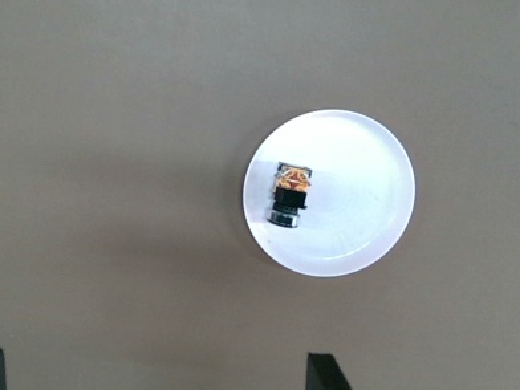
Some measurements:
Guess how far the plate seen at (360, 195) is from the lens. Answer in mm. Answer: Around 566 mm.
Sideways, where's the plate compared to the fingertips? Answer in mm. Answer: Just about 198 mm to the right.
